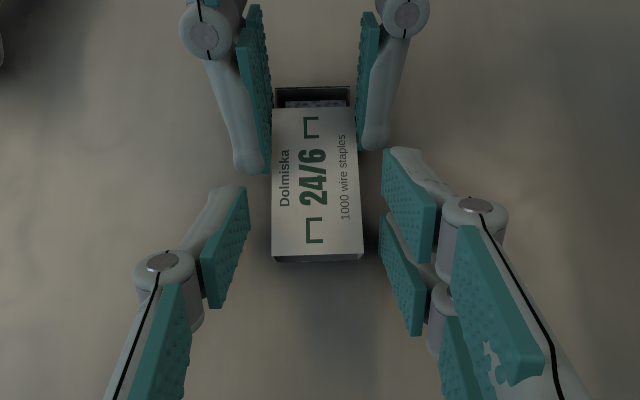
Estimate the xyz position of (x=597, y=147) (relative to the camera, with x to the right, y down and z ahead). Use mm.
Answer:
(125, -24, 171)

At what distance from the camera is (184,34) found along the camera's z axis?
107 mm

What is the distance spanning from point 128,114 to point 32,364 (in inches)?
4.29

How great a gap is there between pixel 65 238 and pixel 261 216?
8.2 cm

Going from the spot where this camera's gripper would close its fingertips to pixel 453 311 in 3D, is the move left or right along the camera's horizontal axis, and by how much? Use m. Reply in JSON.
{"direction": "right", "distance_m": 0.035}

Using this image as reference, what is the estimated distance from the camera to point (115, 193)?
0.16 m

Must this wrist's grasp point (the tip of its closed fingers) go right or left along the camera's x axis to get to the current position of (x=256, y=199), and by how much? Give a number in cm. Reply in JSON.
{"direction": "left", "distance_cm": 2.6}

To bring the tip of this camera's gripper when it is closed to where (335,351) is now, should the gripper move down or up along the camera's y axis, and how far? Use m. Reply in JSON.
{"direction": "down", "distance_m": 0.049}

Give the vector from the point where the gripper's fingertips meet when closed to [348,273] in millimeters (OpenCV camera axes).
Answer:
(13, 21, 24)

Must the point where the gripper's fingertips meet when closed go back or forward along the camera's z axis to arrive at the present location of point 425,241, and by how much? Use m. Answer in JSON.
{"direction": "back", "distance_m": 0.032}

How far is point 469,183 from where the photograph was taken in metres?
0.17

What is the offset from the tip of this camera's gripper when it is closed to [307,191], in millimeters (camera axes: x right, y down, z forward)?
(-3, -13, 16)

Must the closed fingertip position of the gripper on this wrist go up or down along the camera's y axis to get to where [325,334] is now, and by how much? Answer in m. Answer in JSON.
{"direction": "down", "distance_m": 0.043}

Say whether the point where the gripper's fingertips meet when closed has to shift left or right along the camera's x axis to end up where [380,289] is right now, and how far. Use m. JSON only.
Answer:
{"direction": "right", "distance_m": 0.026}

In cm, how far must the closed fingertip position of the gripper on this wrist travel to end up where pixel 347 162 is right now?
3.3

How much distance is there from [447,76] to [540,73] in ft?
0.15

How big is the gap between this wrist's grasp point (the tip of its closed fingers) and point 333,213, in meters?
0.01

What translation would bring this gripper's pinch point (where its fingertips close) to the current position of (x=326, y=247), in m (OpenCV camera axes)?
(0.004, 0.008, 0.009)

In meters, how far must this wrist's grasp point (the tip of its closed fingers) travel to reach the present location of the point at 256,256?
0.04

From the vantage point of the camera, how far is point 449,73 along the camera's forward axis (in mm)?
182
